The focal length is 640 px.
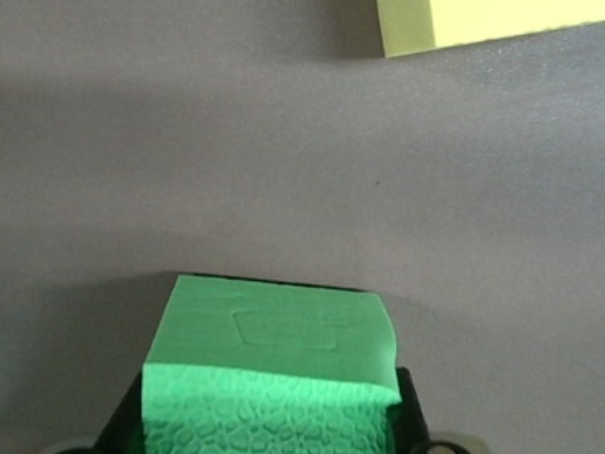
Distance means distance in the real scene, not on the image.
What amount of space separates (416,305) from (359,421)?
0.074 metres

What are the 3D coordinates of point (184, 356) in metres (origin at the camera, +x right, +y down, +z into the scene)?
(-0.025, 0.027, 0.138)

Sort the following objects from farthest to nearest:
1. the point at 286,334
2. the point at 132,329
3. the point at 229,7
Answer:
the point at 132,329, the point at 229,7, the point at 286,334

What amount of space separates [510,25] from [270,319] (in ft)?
0.297

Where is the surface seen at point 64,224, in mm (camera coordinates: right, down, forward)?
(-71, -1, 193)

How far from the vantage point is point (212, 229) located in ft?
0.641

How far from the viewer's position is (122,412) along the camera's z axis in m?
0.140

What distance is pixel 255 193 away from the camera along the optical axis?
0.193m

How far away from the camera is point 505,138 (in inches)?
7.61

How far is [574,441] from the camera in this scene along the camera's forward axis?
217mm

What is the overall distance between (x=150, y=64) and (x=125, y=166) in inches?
1.23

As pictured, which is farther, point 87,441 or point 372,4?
point 87,441

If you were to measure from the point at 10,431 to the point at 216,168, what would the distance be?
106mm

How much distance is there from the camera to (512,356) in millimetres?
209

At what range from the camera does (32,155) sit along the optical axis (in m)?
0.188

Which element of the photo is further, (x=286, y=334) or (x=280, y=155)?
(x=280, y=155)

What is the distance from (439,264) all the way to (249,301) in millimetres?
64

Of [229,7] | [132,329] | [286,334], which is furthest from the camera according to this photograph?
[132,329]

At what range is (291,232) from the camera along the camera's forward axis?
197 millimetres

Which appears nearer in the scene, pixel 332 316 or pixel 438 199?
pixel 332 316

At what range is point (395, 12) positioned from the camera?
160mm

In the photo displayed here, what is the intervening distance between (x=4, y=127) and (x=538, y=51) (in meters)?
0.161

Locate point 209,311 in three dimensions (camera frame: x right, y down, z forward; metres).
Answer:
(-0.024, 0.021, 0.165)
